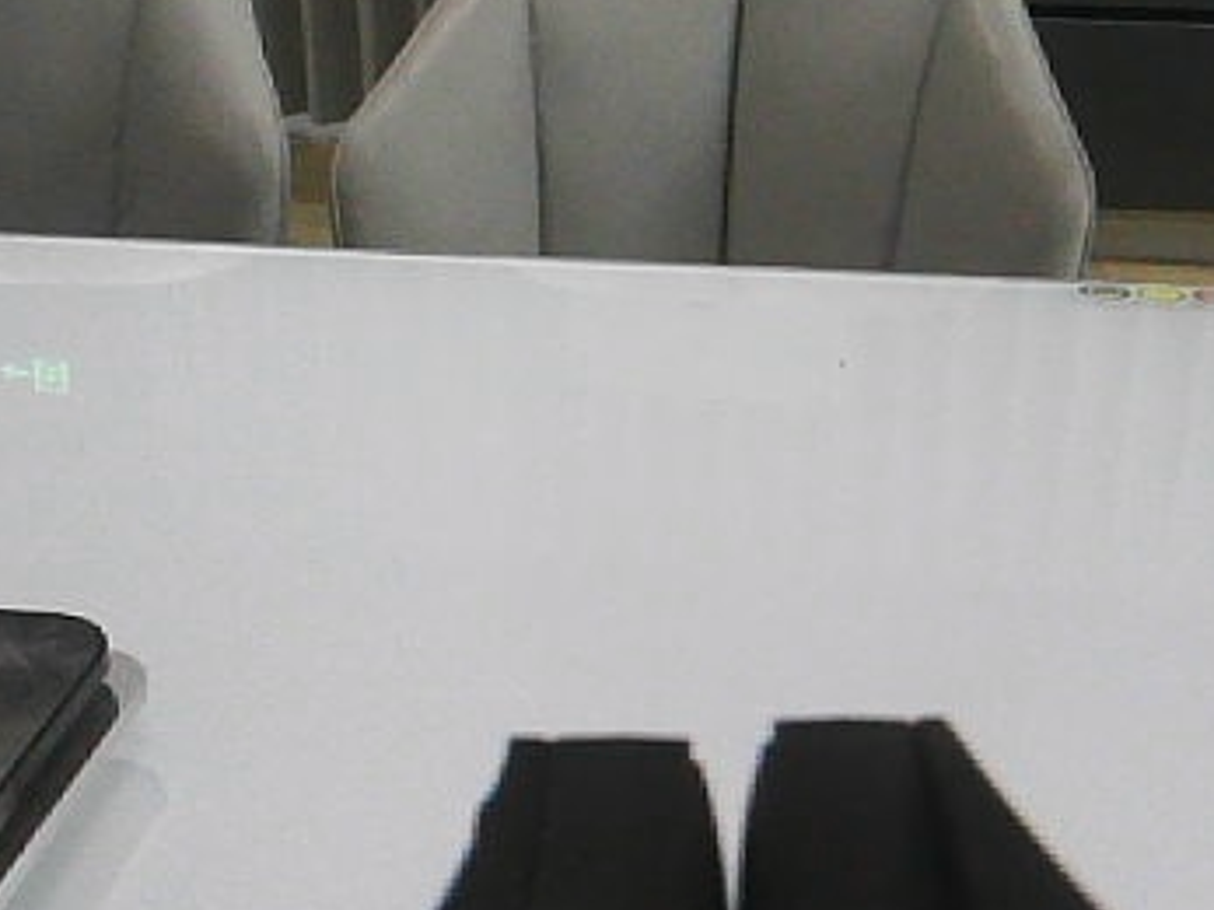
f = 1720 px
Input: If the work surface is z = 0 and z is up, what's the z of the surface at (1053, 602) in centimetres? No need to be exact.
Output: ~0cm.
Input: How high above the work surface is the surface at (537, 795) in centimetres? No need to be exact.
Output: ~21cm.
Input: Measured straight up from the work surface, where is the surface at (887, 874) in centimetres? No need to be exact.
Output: ~21cm.
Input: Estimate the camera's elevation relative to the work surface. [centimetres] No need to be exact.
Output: ~27cm.
